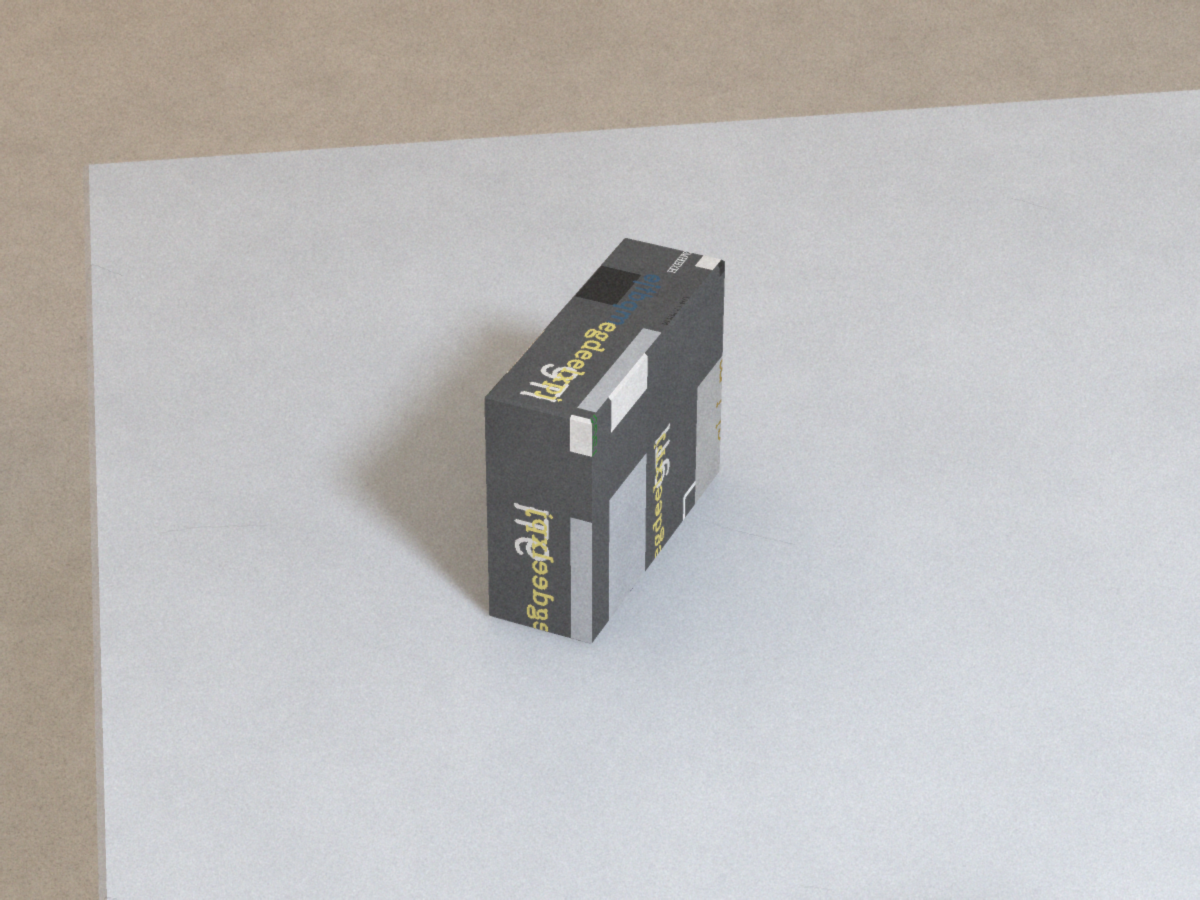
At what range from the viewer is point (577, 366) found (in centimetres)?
79.4

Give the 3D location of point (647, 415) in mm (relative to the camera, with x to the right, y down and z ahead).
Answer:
(12, -9, 810)

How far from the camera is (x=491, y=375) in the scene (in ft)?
3.010

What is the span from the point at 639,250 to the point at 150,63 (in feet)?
6.579

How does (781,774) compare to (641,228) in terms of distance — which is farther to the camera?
(641,228)

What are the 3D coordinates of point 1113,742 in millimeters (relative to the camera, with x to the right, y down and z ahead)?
(125, 71, 780)

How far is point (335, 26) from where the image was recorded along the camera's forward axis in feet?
9.336

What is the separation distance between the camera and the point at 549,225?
989 millimetres

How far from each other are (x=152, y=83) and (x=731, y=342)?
6.208ft

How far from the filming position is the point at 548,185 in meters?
1.010

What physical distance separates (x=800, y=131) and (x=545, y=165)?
0.281 ft

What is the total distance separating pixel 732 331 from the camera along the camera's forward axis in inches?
36.91

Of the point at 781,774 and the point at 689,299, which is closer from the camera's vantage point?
the point at 781,774

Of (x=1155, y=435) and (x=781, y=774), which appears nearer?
(x=781, y=774)

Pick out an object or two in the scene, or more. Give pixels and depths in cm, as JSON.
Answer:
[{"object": "box", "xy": [603, 438], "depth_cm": 78.4}]

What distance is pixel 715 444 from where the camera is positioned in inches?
34.14

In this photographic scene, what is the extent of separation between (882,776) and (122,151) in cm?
196.8

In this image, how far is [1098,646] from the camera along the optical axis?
81.2cm
